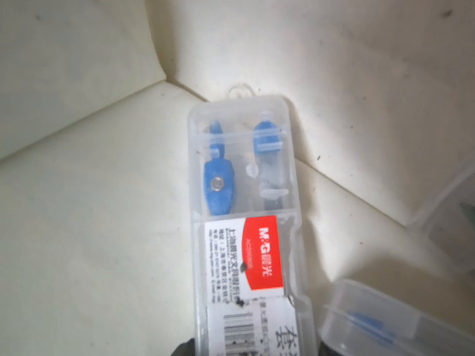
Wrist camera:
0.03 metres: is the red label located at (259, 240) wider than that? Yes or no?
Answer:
no
